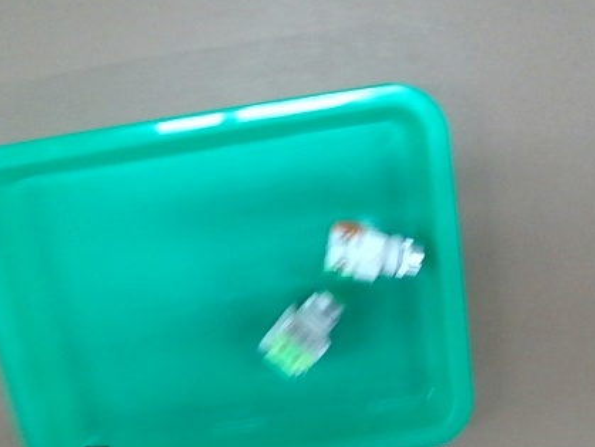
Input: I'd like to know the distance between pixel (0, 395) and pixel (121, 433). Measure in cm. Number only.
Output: 10
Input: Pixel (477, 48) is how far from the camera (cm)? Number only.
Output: 37
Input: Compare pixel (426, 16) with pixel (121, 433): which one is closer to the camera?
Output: pixel (426, 16)
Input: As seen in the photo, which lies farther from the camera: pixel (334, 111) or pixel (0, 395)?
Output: pixel (0, 395)
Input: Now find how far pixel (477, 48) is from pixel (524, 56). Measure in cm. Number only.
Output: 3
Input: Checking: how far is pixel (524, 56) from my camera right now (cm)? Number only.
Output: 37
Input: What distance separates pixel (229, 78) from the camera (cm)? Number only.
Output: 38
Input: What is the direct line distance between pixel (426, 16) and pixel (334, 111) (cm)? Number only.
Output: 9
